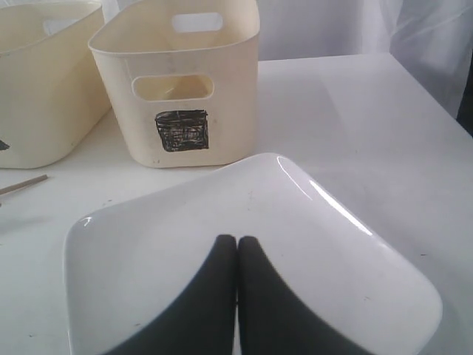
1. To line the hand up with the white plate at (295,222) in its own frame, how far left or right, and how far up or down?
right: 6.0 centimeters; down: 10.1 centimeters
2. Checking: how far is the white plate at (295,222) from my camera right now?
34.3 centimeters
